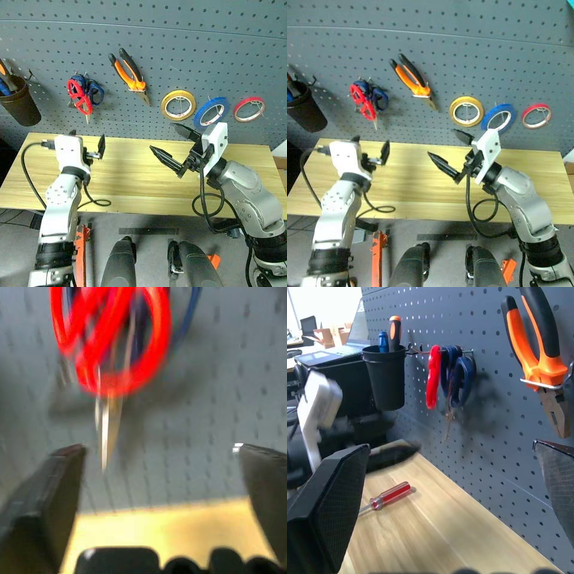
Find the distance between point (325, 517) and the camera. 6.5 cm, roughly.
Find the distance between point (332, 477) and the camera. 7.2 cm, roughly.
Find the distance between point (498, 345) and the camera. 28.7 cm, roughly.
Find the distance between point (300, 406) and the camera. 23.5 cm, roughly.
Find the distance between point (528, 542) and the camera. 35.8 cm, roughly.
Find the distance between point (375, 536) and the camera. 39.4 cm, roughly.
Could you work out the distance between point (528, 542) and point (332, 477)? Straight line: 37.0 cm.
